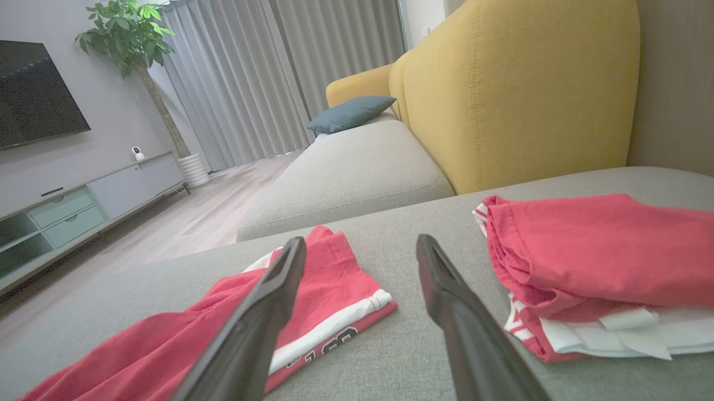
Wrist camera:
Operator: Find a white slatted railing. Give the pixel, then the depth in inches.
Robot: not in view
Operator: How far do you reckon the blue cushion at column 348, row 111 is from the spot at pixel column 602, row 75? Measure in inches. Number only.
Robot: 55.1
